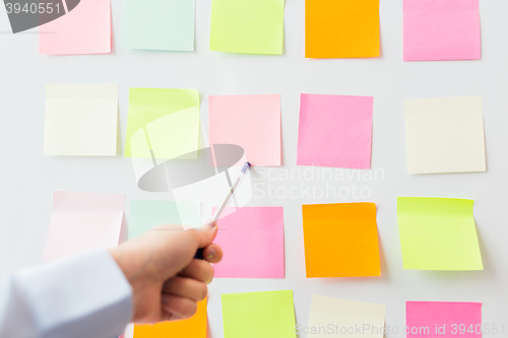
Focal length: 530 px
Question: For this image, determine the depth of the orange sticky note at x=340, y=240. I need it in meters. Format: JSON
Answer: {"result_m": 0.537}

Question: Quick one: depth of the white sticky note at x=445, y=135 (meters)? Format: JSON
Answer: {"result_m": 0.531}

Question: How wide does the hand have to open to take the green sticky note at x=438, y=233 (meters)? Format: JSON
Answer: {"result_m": 0.083}

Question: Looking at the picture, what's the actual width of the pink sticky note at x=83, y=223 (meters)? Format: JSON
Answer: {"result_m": 0.063}

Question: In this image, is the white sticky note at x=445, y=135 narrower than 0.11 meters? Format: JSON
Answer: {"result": true}

